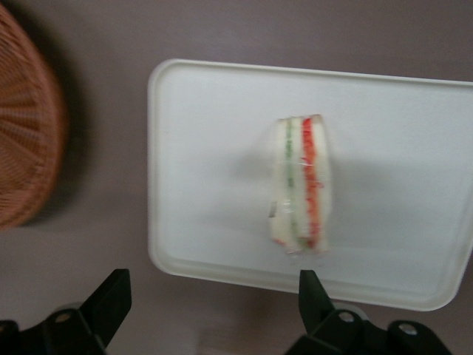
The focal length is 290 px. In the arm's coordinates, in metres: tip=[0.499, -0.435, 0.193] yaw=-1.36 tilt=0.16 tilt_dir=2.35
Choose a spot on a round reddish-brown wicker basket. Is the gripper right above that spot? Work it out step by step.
Round reddish-brown wicker basket: at (32, 106)
Spot straight below the gripper: (248, 186)
Gap right in the image ~ -0.253 m
Gap up in the image ~ 0.096 m
Image right, in the arm's axes = (cos(yaw), sin(yaw)) = (cos(-1.36), sin(-1.36)) = (0.209, -0.978)
Image up, in the arm's axes = (-sin(yaw), cos(yaw)) = (0.978, 0.209)
Move = gap right * image right + gap up * image up = -0.253 * (0.209, -0.978) + 0.096 * (0.978, 0.209) = (0.041, 0.267) m
New position = tip + move = (0.499, -0.435) + (0.041, 0.267) = (0.540, -0.168) m
Distance to move = sqrt(0.041**2 + 0.267**2) = 0.270 m
Lined up (within 0.02 m)? 0.270 >= 0.02, so no
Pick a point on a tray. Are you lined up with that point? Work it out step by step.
Tray: at (400, 132)
Spot straight below the gripper: (248, 186)
Gap right in the image ~ 0.164 m
Gap up in the image ~ 0.064 m
Image right, in the arm's axes = (cos(yaw), sin(yaw)) = (cos(-1.36), sin(-1.36)) = (0.209, -0.978)
Image up, in the arm's axes = (-sin(yaw), cos(yaw)) = (0.978, 0.209)
Move = gap right * image right + gap up * image up = 0.164 * (0.209, -0.978) + 0.064 * (0.978, 0.209) = (0.097, -0.147) m
New position = tip + move = (0.499, -0.435) + (0.097, -0.147) = (0.596, -0.582) m
Distance to move = sqrt(0.097**2 + (-0.147)**2) = 0.176 m
Lined up (within 0.02 m)? 0.176 >= 0.02, so no
